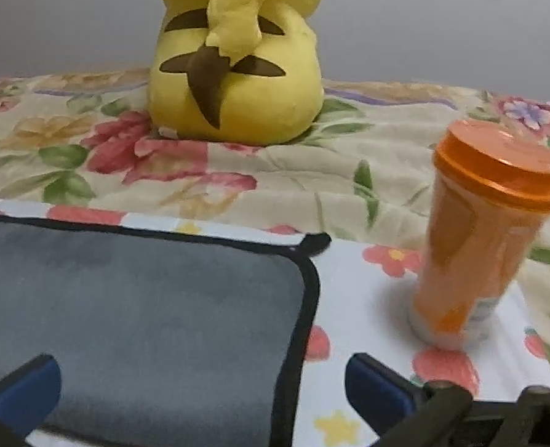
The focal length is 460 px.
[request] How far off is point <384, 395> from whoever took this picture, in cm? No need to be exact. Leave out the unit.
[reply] 11
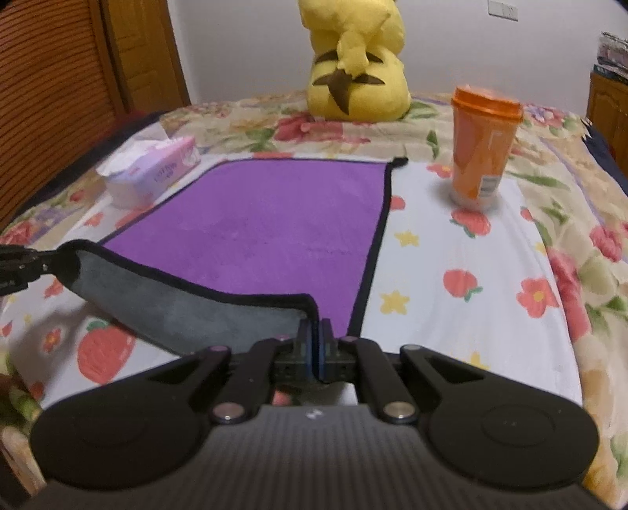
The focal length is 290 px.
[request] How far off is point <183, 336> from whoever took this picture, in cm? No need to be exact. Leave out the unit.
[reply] 18
